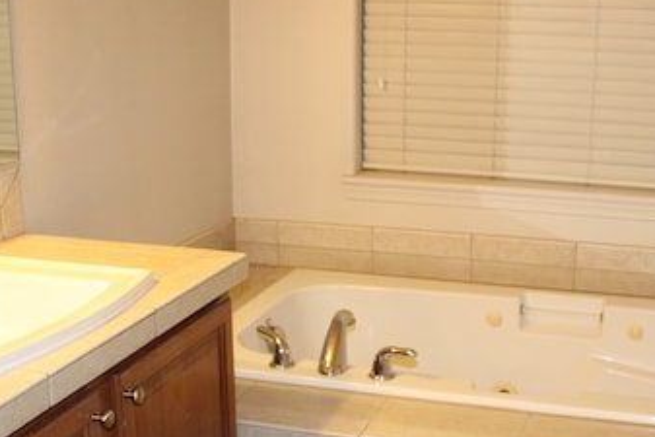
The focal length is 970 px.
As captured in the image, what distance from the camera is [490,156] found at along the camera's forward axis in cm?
316

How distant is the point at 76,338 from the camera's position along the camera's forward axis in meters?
1.51

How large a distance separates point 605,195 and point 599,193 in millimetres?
23

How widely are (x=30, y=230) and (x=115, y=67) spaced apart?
20.7 inches

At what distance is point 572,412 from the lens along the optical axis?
2173mm

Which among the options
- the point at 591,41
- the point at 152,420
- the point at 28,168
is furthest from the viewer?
the point at 591,41

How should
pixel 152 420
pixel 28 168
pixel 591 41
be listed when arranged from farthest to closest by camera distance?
pixel 591 41 → pixel 28 168 → pixel 152 420

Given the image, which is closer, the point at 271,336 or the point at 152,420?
the point at 152,420

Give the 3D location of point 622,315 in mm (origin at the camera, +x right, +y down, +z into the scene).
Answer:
(883, 290, 2858)

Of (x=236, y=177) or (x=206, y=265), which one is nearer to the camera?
(x=206, y=265)

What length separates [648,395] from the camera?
9.14ft

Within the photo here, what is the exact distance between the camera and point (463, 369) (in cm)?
299

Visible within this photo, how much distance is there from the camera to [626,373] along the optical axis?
282cm

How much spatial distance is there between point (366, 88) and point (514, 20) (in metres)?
0.53

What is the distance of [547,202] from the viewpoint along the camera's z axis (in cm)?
304

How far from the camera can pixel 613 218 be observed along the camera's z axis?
3.00m

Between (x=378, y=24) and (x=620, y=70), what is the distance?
2.58ft

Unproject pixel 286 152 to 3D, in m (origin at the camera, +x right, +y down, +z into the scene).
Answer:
(-0.14, -0.22, 3.31)

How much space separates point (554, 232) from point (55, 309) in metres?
1.75

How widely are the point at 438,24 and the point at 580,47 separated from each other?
0.45 metres

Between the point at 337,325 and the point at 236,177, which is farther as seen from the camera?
the point at 236,177

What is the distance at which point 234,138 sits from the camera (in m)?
3.35

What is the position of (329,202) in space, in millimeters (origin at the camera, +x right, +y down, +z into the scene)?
(8, -51, 3289)
